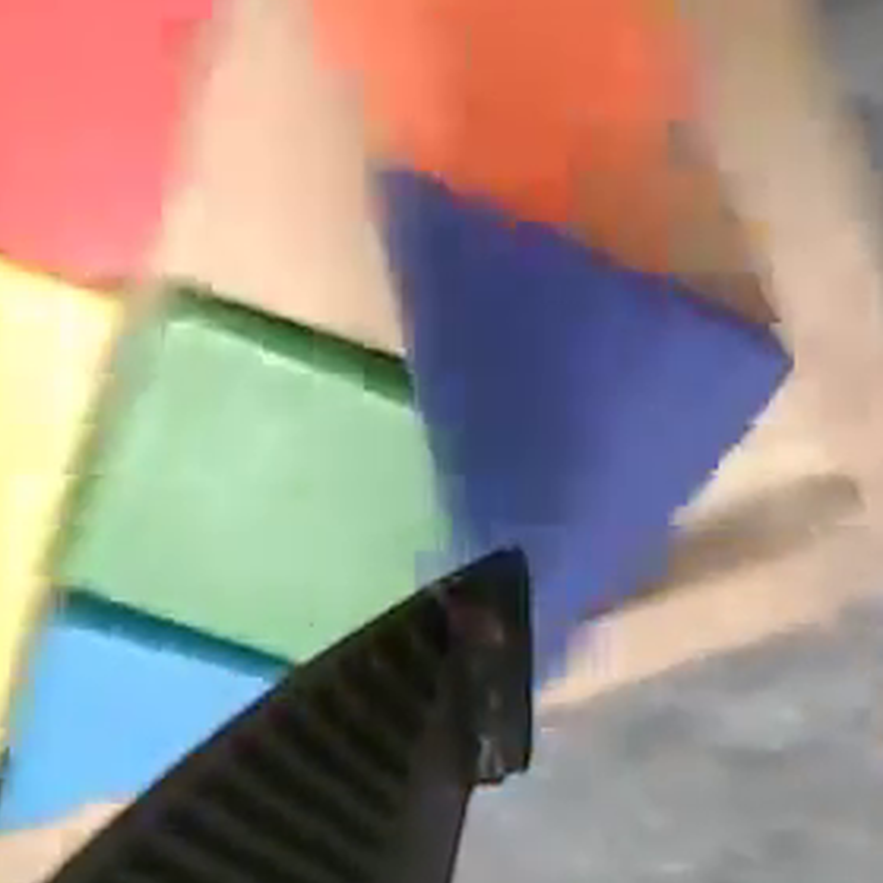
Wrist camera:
Q1. If you reflected this image in a mirror held along its bottom edge, would the reflection show the dark blue triangle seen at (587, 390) to the right or left of the green square?
A1. right

Q2. Which way would a fan aimed from the dark blue triangle at the green square push the air, left or right as seen by the camera?
A2. left

